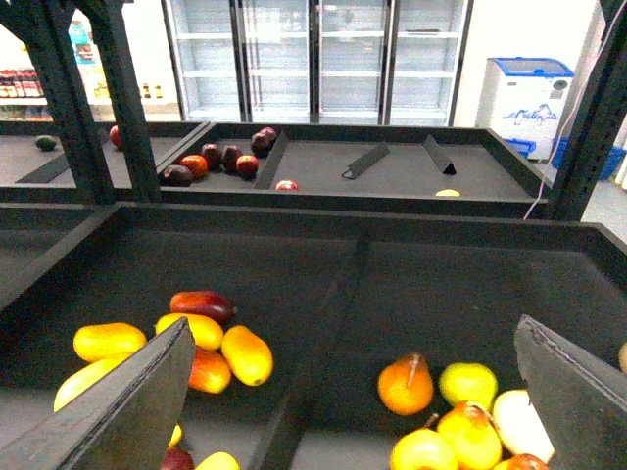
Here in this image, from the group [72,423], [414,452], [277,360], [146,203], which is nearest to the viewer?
[72,423]

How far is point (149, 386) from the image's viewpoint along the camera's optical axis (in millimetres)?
78

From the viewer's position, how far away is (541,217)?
95.5 centimetres

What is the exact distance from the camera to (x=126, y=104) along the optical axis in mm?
881

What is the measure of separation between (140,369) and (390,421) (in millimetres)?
538

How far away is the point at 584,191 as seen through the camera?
0.879m

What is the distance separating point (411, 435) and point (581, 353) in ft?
1.475

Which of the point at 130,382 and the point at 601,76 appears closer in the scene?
the point at 130,382

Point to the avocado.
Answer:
(45, 144)

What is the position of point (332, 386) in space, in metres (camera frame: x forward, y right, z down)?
(0.604, 0.029, 0.227)

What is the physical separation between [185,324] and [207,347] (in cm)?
54.7

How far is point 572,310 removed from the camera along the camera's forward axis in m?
0.736

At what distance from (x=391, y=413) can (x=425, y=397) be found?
5.8cm

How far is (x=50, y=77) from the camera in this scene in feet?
2.651

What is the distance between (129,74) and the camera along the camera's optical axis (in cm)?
86.9

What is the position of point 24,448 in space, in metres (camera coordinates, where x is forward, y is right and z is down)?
(0.060, -0.045, 0.032)

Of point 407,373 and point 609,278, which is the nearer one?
point 407,373

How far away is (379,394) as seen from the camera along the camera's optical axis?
55.7 cm
